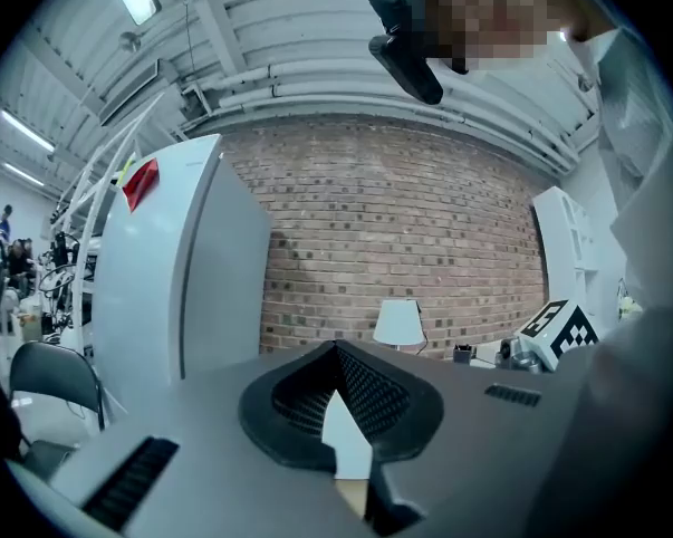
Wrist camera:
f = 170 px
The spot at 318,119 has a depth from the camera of 1.078 m.
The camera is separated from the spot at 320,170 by 0.992 m.
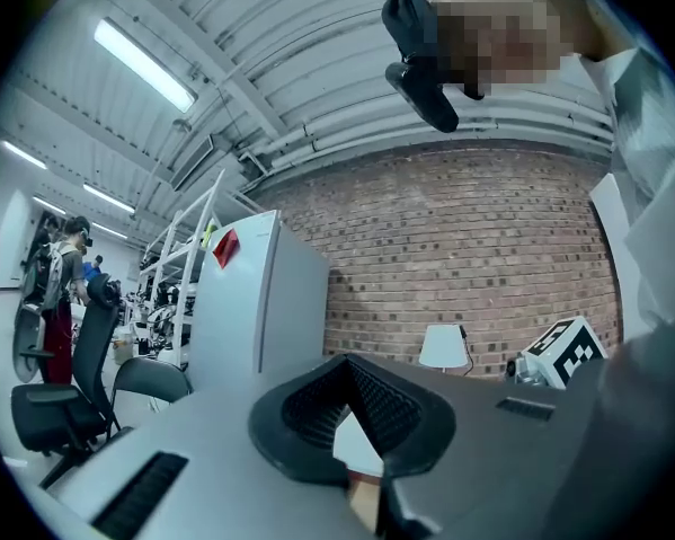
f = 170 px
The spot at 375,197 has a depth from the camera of 1.216 m.
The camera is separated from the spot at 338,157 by 1.541 m.
